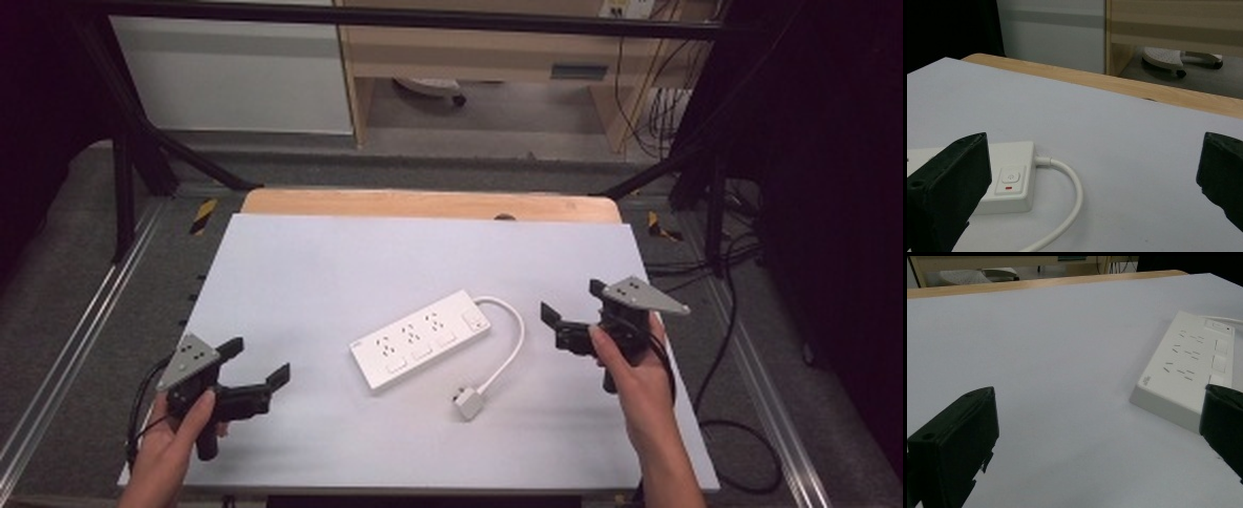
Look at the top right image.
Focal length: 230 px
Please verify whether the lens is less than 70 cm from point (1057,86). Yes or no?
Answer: yes
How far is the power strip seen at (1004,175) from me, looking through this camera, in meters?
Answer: 0.247 m or so.
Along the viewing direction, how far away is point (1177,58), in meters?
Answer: I'd estimate 1.684 m.
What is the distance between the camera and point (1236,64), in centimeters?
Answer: Maybe 178.9 cm.
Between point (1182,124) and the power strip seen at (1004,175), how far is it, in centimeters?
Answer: Somewhere around 25.8 cm.
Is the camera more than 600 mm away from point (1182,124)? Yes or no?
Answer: no
